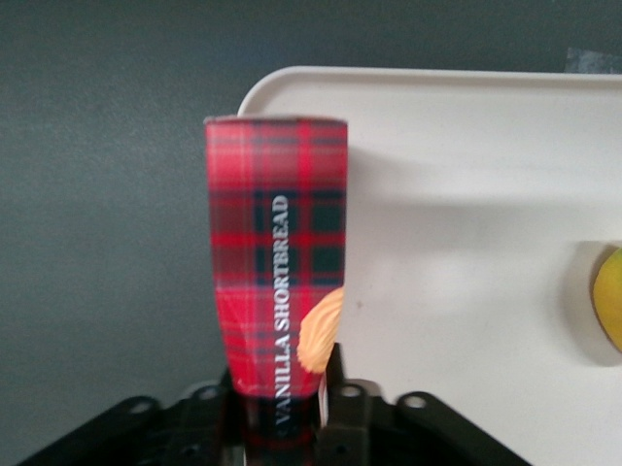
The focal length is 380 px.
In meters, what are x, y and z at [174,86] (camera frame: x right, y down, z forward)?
(-0.074, -0.080, 0.199)

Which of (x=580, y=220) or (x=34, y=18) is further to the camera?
(x=580, y=220)

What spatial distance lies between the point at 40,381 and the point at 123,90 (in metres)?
0.17

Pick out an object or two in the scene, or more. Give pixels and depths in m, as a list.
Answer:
- cream tray (466,194): 0.214 m
- red cookie box (277,243): 0.108 m

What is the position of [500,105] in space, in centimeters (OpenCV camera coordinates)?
(10.3, -7.4, 20.7)

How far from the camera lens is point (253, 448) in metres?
0.12

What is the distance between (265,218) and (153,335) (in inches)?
5.94

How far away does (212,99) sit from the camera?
0.20 meters

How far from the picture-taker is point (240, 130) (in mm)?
102

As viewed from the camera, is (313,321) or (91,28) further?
(91,28)

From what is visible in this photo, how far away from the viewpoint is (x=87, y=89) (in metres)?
0.20

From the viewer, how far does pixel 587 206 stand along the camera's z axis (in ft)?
0.72

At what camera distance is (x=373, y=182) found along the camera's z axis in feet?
0.69

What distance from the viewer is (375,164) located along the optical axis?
209mm

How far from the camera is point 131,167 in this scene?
204 millimetres

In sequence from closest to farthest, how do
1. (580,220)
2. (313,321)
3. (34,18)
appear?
(313,321)
(34,18)
(580,220)

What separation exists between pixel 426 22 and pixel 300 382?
19.2 cm

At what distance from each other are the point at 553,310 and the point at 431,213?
9.8cm
